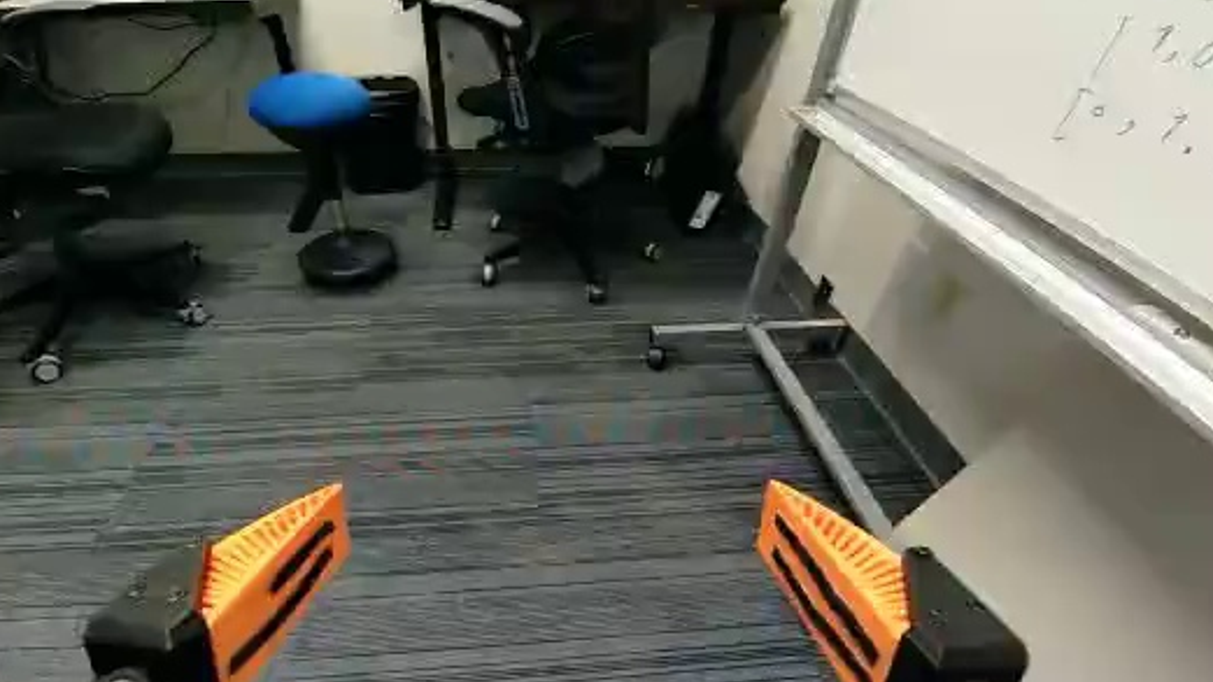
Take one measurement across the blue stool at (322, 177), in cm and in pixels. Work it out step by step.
Real size ≈ 59.9 cm
Edge pixels: (305, 73), (340, 287)
Apparent size = √((340 - 305)² + (287 - 73)²) = 217 px
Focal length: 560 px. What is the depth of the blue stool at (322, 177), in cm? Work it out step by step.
Depth = focal length · real size / apparent size = 560 · 59.9 / 217 = 154.6 cm
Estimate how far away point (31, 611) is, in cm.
100.0
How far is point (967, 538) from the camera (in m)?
0.957
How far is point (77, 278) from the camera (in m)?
1.653
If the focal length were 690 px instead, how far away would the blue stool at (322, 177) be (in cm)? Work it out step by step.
Depth = focal length · real size / apparent size = 690 · 59.9 / 217 = 190.5 cm
